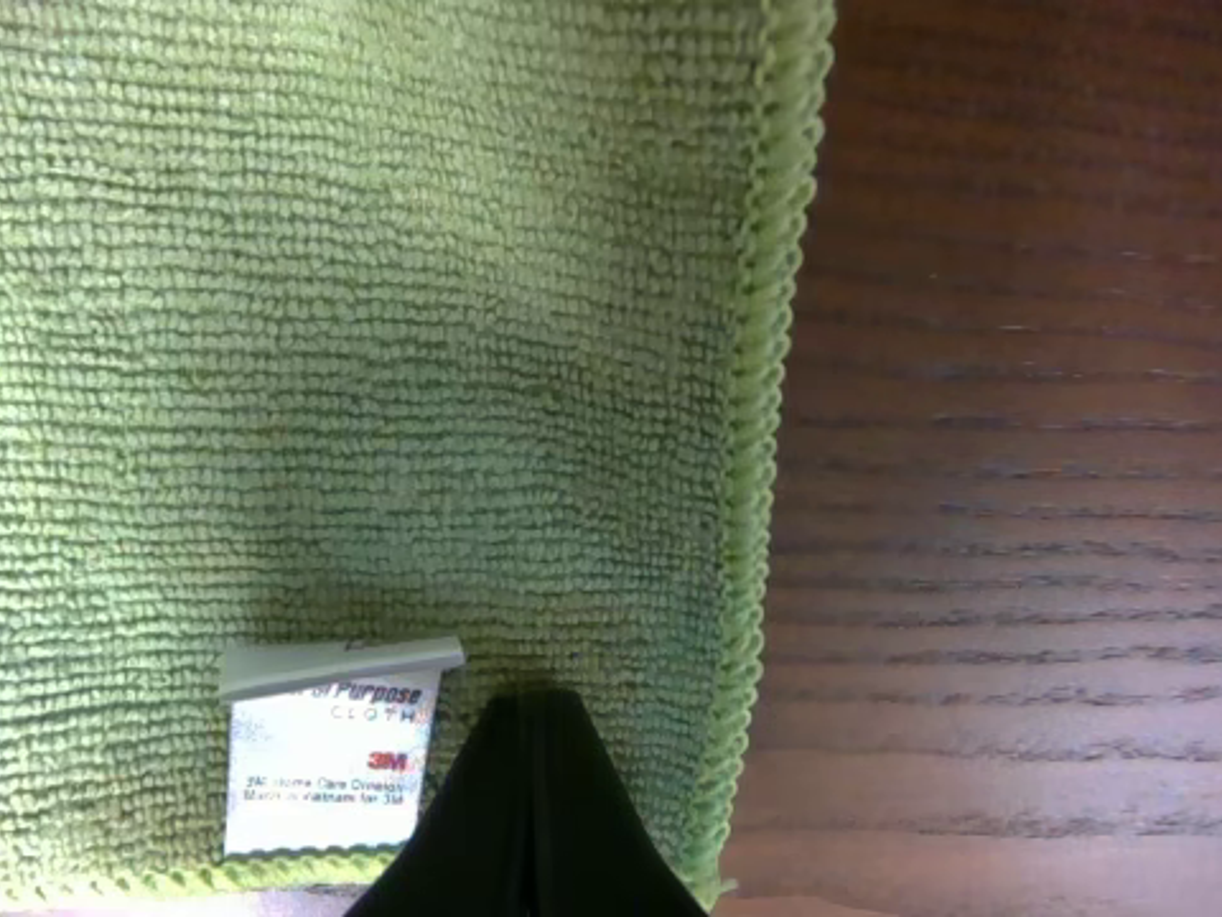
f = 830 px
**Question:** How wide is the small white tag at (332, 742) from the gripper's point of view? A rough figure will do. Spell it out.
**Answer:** two centimetres

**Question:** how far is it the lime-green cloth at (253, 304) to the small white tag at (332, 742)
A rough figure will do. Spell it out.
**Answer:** five centimetres

